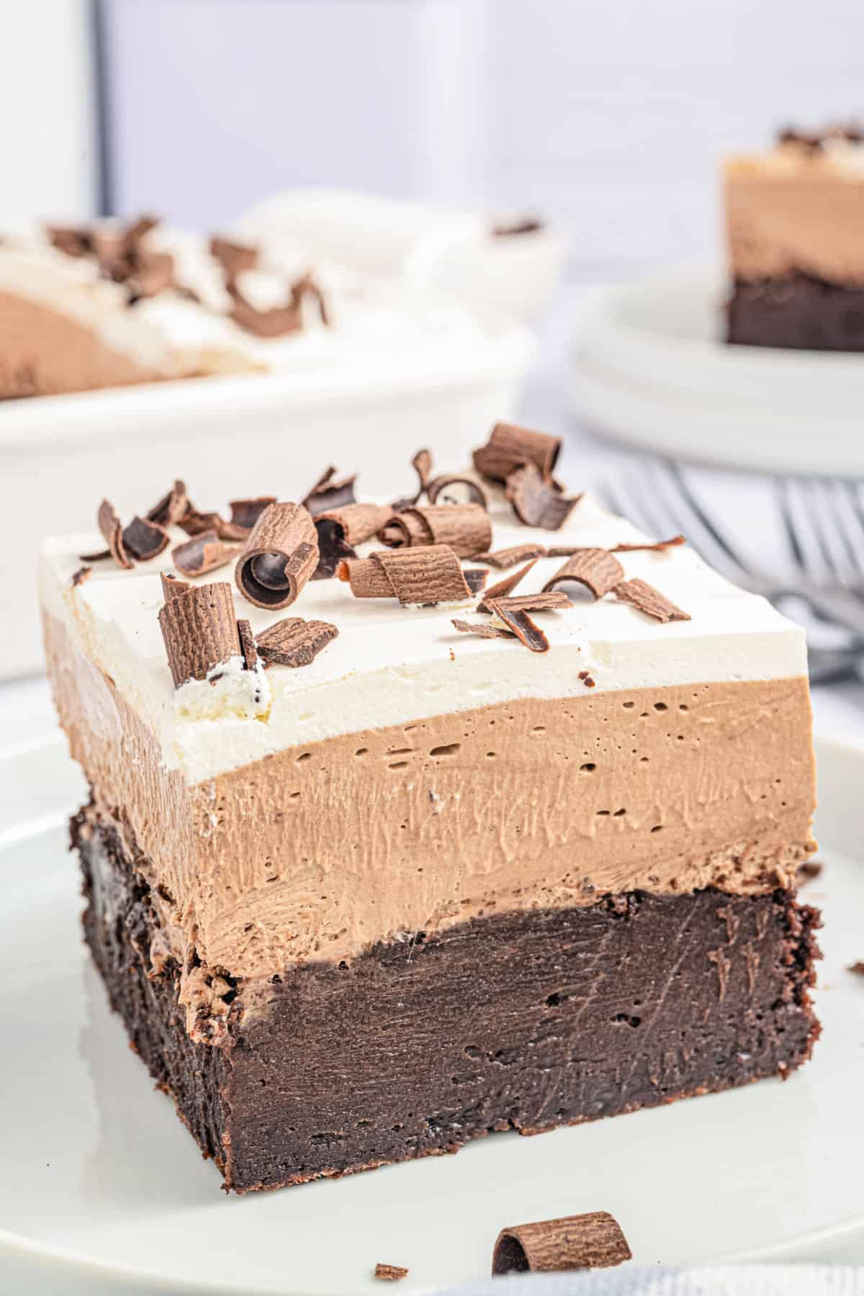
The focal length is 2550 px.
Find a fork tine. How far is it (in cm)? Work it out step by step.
Pixel: (701, 524)
Endpoints: (666, 464), (737, 576)
Size in pixels = √((737 - 666)² + (576 - 464)²) = 133 px
Physical size ≈ 2.2 cm
Distance = focal length × physical size / size in pixels = 2550 × 2.2 / 133 = 42.2 cm
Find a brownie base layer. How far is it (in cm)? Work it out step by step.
Pixel: (461, 1023)
Endpoints: (135, 1043), (808, 1002)
Size in pixels = √((808 - 135)² + (1043 - 1002)²) = 674 px
Physical size ≈ 7.5 cm
Distance = focal length × physical size / size in pixels = 2550 × 7.5 / 674 = 28.4 cm
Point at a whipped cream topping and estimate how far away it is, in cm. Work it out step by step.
Pixel: (413, 644)
Endpoints: (92, 660), (797, 628)
Size in pixels = √((797 - 92)² + (660 - 628)²) = 706 px
Physical size ≈ 7.4 cm
Distance = focal length × physical size / size in pixels = 2550 × 7.4 / 706 = 26.7 cm
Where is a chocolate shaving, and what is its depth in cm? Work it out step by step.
Pixel: (561, 1244)
Endpoints: (492, 1252), (625, 1238)
Size in pixels = √((625 - 492)² + (1252 - 1238)²) = 134 px
Physical size ≈ 1.3 cm
Distance = focal length × physical size / size in pixels = 2550 × 1.3 / 134 = 24.7 cm
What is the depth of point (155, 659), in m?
0.265
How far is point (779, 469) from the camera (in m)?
0.493
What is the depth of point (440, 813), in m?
0.268
